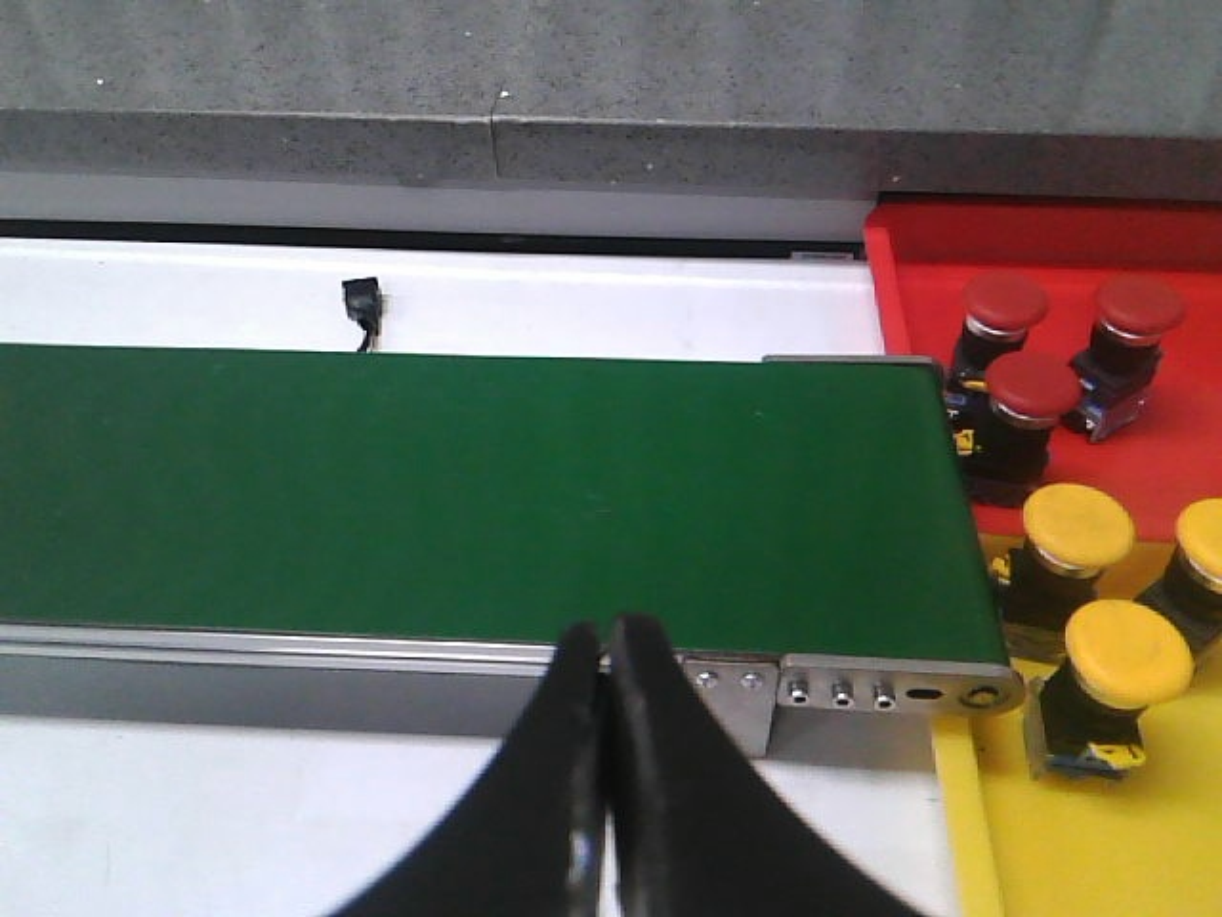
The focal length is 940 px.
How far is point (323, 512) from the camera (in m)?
0.37
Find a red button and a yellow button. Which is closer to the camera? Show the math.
Red button: pixel (1037, 386), depth ≈ 39.0 cm
Yellow button: pixel (1131, 658), depth ≈ 30.5 cm
Comparison: 30.5 < 39.0
Answer: yellow button
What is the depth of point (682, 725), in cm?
8.7
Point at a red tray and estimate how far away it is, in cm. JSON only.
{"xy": [927, 247], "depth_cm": 56.4}
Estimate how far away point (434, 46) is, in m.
0.59
